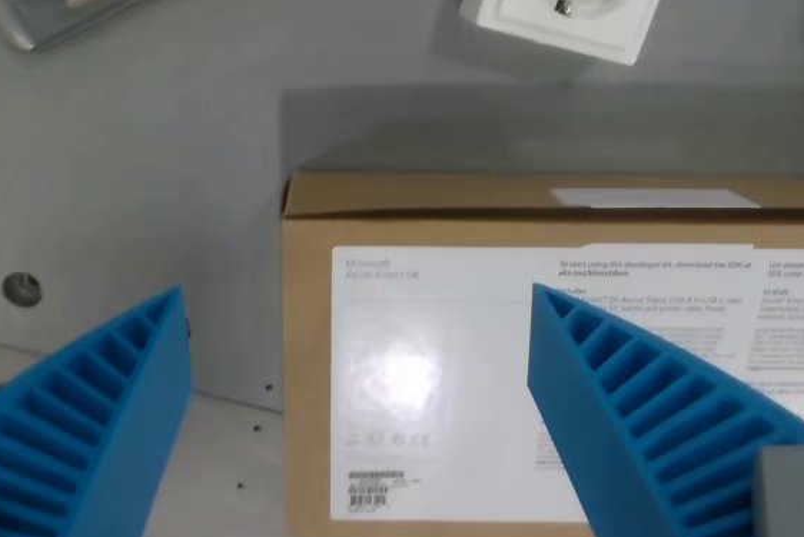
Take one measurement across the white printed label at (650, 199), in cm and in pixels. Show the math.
Real span: about 7.3 cm
Opposite edges: (557, 199), (746, 199)
Apparent span = 746 - 557 = 189 px
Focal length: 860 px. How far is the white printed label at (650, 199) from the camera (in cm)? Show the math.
Depth = focal length * real span / apparent span = 860 * 7.3 / 189 = 33.2 cm
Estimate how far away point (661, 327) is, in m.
0.34
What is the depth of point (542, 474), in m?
0.37
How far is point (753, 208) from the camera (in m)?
0.33
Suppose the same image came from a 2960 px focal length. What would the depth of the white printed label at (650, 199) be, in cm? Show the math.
Depth = focal length * real span / apparent span = 2960 * 7.3 / 189 = 114.3 cm
